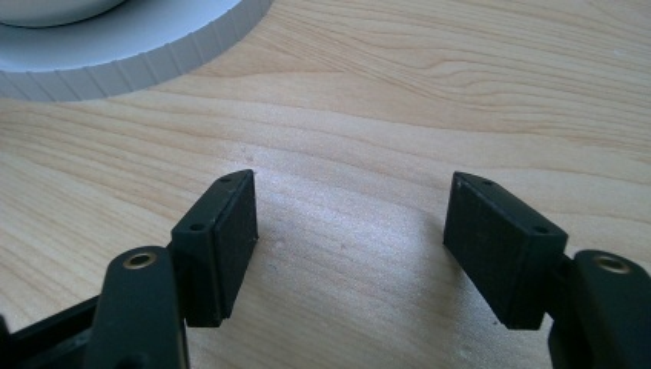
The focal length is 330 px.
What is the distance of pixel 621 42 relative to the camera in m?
0.154

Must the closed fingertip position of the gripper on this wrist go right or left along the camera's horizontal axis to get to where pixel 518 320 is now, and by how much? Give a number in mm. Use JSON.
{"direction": "right", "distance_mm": 31}

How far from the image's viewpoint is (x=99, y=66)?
12.4 centimetres

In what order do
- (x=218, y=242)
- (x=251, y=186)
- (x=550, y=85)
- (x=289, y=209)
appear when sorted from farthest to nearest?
(x=550, y=85) > (x=289, y=209) > (x=251, y=186) > (x=218, y=242)

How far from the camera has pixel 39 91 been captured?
129 mm

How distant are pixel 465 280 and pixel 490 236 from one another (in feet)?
0.105

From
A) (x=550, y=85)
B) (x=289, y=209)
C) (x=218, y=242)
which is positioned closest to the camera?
(x=218, y=242)

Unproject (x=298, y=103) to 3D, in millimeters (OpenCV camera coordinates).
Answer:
(-10, -32, 133)

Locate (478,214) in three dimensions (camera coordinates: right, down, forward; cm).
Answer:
(3.6, 0.7, 7.9)

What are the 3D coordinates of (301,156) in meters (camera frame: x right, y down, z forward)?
(-0.008, -0.010, 0.122)

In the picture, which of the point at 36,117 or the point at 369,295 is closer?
the point at 369,295

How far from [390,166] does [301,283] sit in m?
0.051

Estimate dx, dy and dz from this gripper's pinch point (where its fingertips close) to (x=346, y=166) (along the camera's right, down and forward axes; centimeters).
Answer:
(-0.1, -1.3, 0.7)

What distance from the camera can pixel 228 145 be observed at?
124 mm

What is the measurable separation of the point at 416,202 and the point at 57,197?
12.2 cm

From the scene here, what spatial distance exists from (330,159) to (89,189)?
8.4 cm

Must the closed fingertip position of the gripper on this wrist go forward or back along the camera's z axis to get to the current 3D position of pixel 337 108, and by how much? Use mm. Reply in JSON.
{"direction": "forward", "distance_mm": 20}

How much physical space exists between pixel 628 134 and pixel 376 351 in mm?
127

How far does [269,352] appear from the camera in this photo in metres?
0.090

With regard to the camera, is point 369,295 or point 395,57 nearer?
point 369,295

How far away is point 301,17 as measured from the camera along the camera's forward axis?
159 millimetres

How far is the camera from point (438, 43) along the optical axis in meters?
0.151

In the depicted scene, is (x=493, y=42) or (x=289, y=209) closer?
(x=289, y=209)

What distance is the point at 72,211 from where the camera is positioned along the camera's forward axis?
110 millimetres

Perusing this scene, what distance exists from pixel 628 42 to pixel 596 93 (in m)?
0.041

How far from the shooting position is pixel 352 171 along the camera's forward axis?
0.118m

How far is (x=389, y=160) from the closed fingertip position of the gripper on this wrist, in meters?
0.023
